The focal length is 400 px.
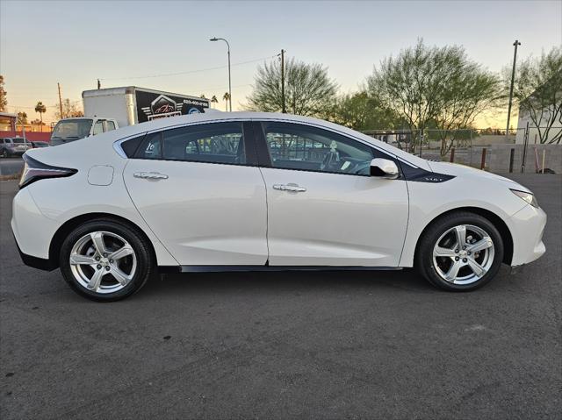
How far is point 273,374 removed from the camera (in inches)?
93.2

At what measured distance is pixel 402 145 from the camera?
59.2 ft

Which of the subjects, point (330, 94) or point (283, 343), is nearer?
point (283, 343)

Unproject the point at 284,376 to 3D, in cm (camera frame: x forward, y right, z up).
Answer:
(235, 2, -98)

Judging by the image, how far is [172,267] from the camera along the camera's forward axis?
3449mm

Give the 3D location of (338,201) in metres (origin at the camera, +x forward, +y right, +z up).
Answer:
(3.30, 0.48, 0.07)

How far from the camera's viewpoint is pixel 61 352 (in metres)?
2.66

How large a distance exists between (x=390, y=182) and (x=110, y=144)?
7.93 ft

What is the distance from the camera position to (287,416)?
2016mm

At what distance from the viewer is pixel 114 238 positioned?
3.38 meters

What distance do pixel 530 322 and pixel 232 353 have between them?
223 cm

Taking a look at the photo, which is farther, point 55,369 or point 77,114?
point 77,114

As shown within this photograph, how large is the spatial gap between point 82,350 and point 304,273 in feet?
7.12

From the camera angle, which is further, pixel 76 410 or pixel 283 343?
pixel 283 343

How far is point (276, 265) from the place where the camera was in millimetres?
3453

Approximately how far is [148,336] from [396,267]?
2.09m

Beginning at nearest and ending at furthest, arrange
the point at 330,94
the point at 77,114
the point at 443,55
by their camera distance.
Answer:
the point at 443,55
the point at 330,94
the point at 77,114

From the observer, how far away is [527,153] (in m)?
18.0

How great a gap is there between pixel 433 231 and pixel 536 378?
139cm

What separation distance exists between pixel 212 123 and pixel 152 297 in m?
1.64

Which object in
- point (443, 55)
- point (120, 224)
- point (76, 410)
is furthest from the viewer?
point (443, 55)

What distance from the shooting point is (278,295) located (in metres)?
3.54

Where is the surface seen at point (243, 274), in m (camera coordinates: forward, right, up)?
(4.10, -0.38, -0.67)
